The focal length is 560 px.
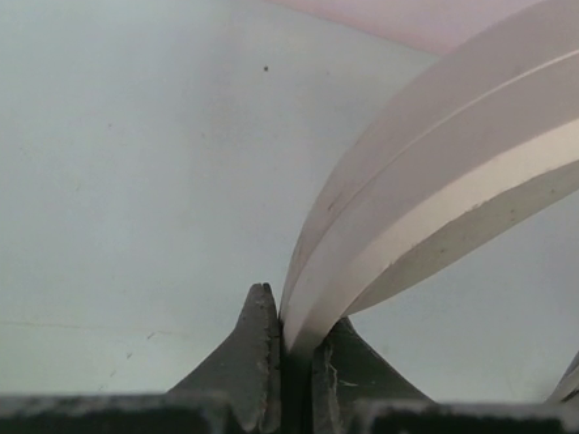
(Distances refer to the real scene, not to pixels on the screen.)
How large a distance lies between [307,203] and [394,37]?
0.283 meters

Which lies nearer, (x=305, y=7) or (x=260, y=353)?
(x=260, y=353)

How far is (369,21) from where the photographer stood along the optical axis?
0.642 meters

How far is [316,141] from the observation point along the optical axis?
53.1 cm

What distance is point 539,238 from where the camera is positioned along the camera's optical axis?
0.560 metres

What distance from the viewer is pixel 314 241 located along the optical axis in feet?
0.347

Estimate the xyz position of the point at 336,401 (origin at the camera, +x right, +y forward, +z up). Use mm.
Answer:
(6, 76, -25)

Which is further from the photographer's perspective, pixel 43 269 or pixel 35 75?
pixel 35 75

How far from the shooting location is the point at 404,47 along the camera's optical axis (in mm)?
656

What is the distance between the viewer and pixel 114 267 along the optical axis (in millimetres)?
400

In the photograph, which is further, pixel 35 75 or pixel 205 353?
pixel 35 75

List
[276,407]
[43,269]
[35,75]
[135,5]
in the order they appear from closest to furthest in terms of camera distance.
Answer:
[276,407]
[43,269]
[35,75]
[135,5]

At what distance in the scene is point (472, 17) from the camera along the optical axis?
0.634m

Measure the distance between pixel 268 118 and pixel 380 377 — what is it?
456 millimetres

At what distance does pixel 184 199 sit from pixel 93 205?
69 mm

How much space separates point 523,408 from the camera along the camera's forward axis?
3.3 centimetres

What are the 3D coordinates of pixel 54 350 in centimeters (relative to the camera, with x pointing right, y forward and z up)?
(-14.9, 35.8, -8.5)

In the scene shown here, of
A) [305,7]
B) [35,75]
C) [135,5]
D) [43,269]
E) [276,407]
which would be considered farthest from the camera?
[305,7]

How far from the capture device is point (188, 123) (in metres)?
0.492

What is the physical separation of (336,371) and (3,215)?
0.370 m

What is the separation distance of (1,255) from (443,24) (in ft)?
1.690

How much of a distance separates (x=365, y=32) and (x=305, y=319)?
0.605 m

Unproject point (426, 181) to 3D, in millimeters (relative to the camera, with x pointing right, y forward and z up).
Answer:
(21, 84, 5)
